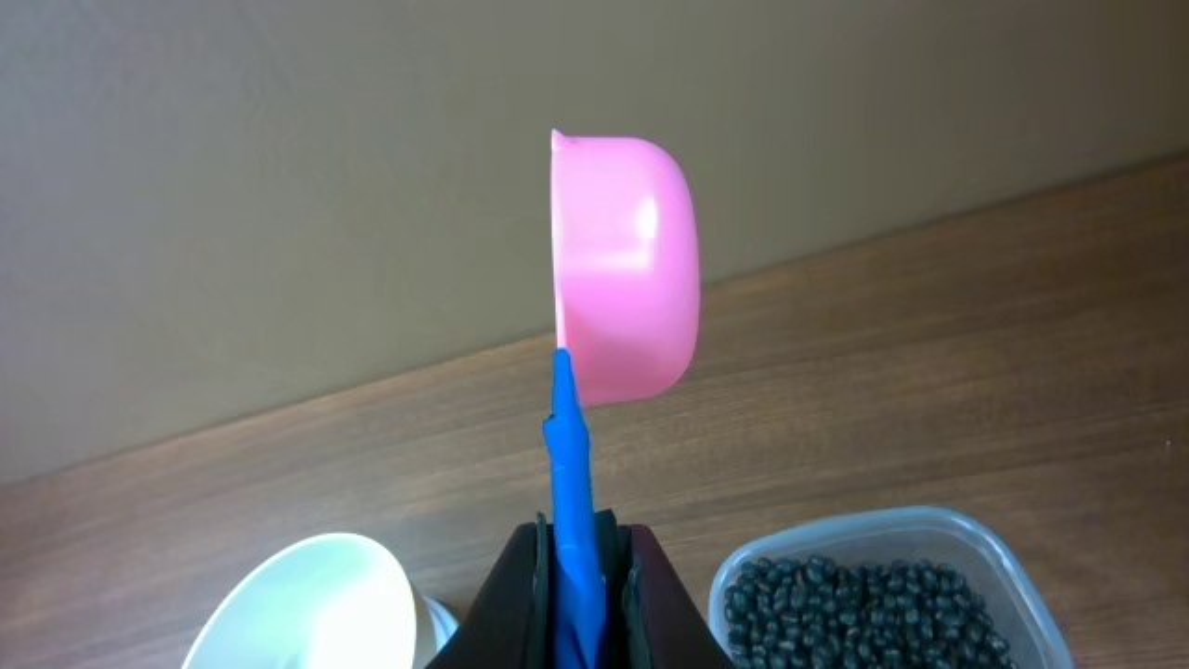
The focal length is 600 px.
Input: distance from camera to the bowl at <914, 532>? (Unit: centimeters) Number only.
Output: 33.7
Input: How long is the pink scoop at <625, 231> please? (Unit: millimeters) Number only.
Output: 60
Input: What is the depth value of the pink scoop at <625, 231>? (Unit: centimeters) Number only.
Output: 12.8
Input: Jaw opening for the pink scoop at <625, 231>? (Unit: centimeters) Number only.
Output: 3.2
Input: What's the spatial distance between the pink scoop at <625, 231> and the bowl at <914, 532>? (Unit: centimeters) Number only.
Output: 30.4
